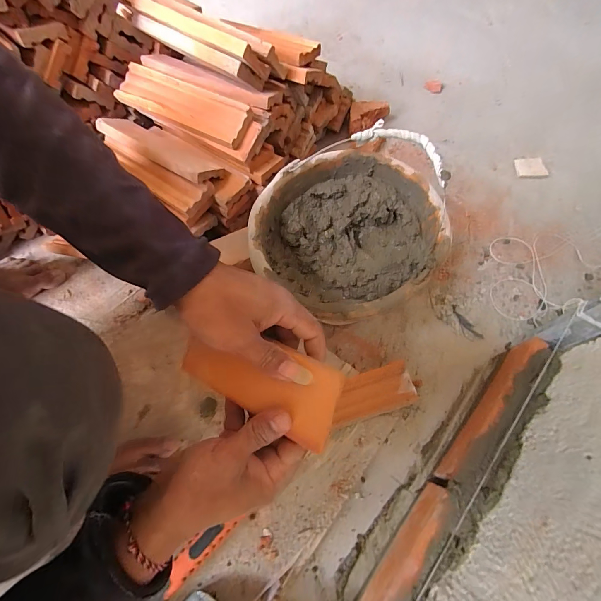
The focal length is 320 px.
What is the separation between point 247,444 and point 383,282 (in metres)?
0.253

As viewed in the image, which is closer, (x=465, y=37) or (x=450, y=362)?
(x=450, y=362)

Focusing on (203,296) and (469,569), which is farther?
(469,569)

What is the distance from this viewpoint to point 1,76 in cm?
17.6

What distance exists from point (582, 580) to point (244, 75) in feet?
2.010

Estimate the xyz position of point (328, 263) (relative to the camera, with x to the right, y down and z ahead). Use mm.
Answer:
(37, -50, 427)

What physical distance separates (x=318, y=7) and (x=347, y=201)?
88.0 cm

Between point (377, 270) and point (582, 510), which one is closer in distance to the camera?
point (582, 510)

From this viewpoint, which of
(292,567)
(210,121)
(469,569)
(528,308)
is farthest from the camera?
(528,308)

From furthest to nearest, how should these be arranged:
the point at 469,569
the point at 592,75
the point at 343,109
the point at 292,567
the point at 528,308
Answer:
the point at 592,75, the point at 343,109, the point at 528,308, the point at 292,567, the point at 469,569

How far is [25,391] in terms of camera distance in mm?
131

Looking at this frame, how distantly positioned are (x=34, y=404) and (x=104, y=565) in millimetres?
154

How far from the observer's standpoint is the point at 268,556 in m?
0.390

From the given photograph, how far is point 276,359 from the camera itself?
24.3 cm

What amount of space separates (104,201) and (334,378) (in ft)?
0.654

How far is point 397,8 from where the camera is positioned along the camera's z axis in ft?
2.827

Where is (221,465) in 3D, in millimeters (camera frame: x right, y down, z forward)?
(-56, 116, 225)

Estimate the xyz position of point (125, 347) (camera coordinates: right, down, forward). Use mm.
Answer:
(-279, 76, 509)

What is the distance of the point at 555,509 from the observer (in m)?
0.260

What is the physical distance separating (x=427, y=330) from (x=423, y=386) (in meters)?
0.091

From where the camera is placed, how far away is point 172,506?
21.8cm

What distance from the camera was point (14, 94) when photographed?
17.8 cm

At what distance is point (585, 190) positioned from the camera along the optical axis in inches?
24.50
